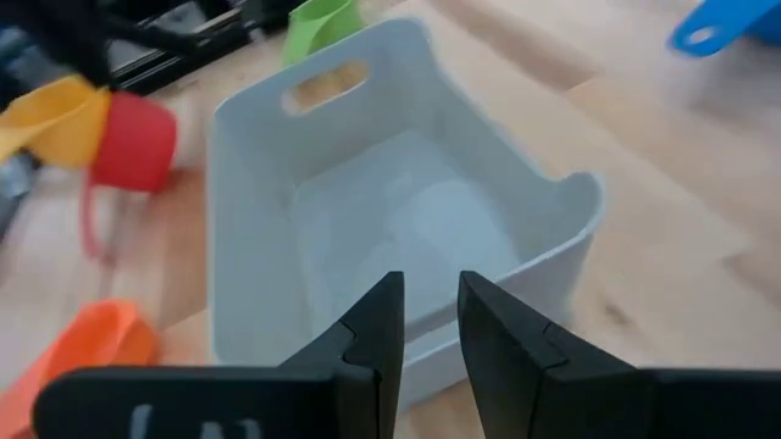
(1) Which way, right or left in the image, would the green cup located at x=326, y=18 be shoved if the red cup located at x=134, y=157 were pushed straight into it? Answer in JSON.
Solution: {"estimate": "right"}
(2) To narrow the gap between the red cup located at x=134, y=157 and the green cup located at x=326, y=18 by nudging only the green cup located at x=326, y=18, which side of the green cup located at x=326, y=18 do you touch, left or right, in the camera's view? Answer in JSON.
Solution: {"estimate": "right"}
